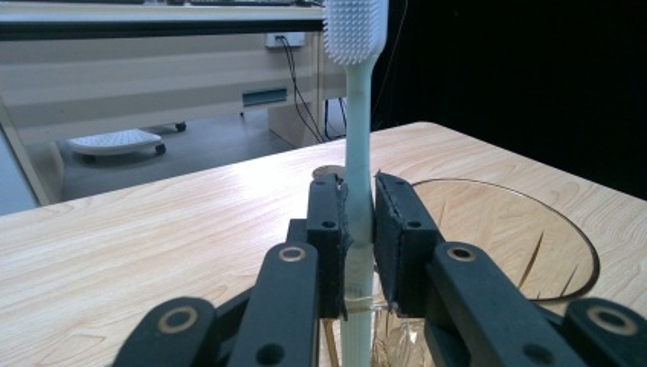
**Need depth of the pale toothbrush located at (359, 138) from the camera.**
0.094 m from the camera.

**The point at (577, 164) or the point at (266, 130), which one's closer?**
The point at (577, 164) is closer to the camera.

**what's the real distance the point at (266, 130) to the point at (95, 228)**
It's about 1.917 m.

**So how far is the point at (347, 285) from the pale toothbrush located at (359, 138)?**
It comes to 0.049 m.

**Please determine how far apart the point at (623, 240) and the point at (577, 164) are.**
0.900 m

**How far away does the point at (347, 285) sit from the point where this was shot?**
Roughly 0.110 m from the viewpoint.

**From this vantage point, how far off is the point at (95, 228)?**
Looks like 0.287 m.

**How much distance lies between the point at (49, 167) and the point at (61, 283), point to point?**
Close to 1.505 m.

